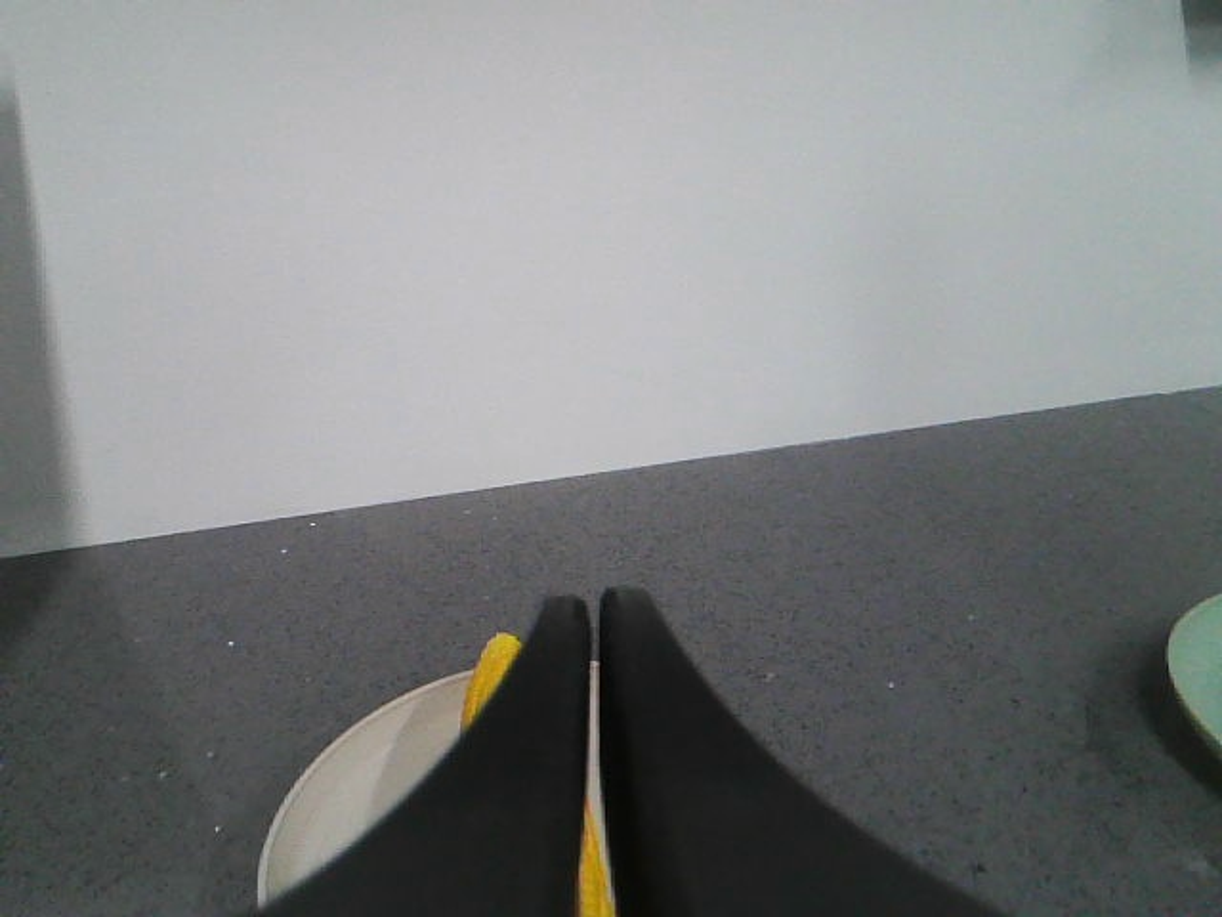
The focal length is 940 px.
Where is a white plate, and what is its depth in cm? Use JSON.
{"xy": [379, 759], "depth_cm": 41.0}
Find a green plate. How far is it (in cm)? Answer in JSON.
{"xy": [1194, 648], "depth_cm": 41.8}
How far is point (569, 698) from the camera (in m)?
0.086
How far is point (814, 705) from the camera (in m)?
0.440
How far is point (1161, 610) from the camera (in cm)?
48.8
